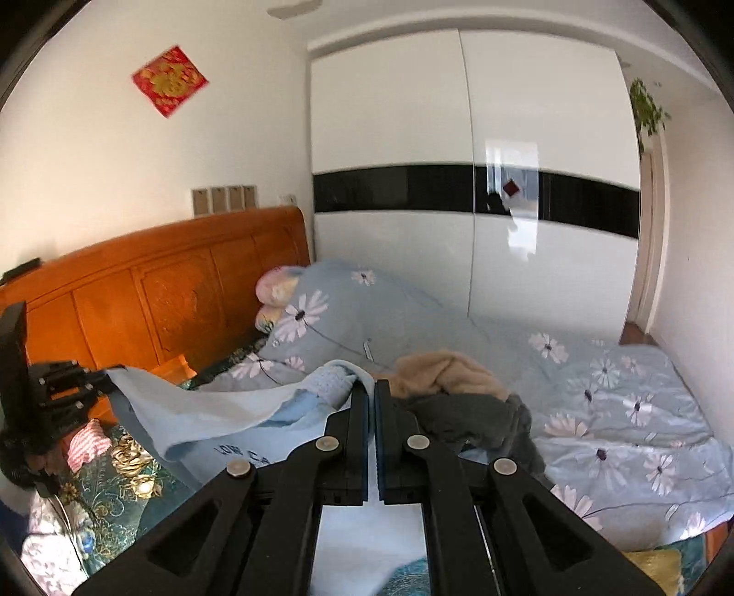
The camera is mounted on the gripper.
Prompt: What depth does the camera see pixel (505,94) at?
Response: The distance from the camera to pixel (505,94) is 102.3 centimetres.

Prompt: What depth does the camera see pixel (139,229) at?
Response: The distance from the camera to pixel (139,229) is 85.6 centimetres.

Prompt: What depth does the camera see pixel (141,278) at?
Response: The distance from the camera to pixel (141,278) is 80.1 centimetres.

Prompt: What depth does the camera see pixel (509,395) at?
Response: The distance from the camera to pixel (509,395) is 64.2 centimetres.

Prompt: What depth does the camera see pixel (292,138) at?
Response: The distance from the camera to pixel (292,138) is 149.9 centimetres.

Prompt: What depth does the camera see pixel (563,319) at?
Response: The distance from the camera to pixel (563,319) is 128.7 centimetres.

